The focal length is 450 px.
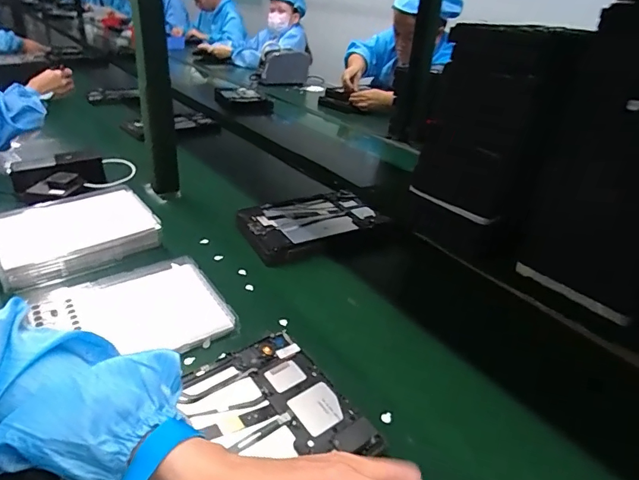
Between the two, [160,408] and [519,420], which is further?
[519,420]

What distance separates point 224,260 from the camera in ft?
2.219

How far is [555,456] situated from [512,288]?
0.274 meters

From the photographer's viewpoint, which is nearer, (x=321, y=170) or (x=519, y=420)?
(x=519, y=420)

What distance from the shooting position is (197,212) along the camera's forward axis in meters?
0.803

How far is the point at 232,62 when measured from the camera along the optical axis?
2.275 m

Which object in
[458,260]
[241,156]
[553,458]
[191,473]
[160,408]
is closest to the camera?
[191,473]

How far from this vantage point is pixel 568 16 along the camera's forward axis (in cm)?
104.6

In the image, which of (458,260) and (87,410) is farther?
(458,260)

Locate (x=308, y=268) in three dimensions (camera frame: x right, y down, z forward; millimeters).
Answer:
(-17, 44, 692)

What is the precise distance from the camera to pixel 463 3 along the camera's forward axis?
135.7cm

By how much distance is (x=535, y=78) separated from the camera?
0.605 meters

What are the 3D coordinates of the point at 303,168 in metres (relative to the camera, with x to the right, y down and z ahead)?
(-0.039, -0.169, 1.048)

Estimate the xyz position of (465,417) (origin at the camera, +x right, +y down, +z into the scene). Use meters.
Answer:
(0.149, 0.182, 0.469)

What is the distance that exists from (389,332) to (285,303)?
0.143m

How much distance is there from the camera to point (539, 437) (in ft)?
1.493

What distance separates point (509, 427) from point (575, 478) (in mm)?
65

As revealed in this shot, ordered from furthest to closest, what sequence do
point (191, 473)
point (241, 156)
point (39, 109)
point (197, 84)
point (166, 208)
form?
point (197, 84), point (241, 156), point (39, 109), point (166, 208), point (191, 473)

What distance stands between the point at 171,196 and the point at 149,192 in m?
0.051

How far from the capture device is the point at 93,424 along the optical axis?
0.982 ft

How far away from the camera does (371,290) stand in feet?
2.178

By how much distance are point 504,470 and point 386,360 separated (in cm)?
16.1

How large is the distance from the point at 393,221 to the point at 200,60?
2.020m
